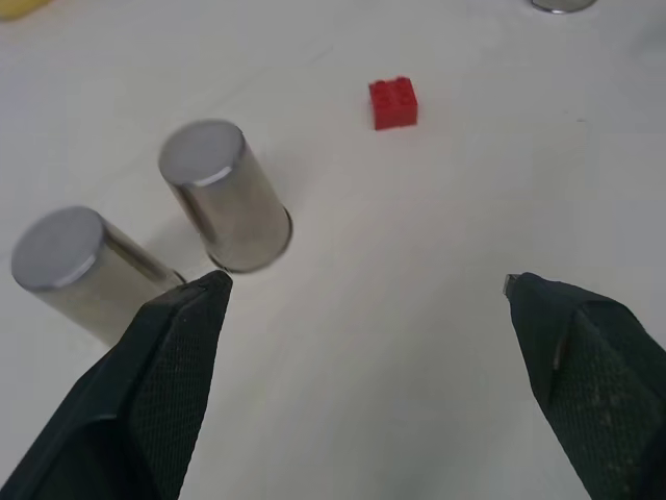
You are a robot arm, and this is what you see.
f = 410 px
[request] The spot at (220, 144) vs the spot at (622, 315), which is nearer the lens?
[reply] The spot at (622, 315).
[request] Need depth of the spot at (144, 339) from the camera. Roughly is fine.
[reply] Roughly 7 centimetres.
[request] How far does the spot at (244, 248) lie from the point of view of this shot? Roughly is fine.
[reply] Roughly 23 centimetres.
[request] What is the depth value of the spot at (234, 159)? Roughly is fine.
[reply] Roughly 19 centimetres.
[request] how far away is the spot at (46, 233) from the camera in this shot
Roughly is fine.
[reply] Roughly 17 centimetres.
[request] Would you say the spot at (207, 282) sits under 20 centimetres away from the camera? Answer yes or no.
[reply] Yes.
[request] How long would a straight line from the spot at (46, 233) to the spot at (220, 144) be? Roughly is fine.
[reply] Roughly 8 centimetres.
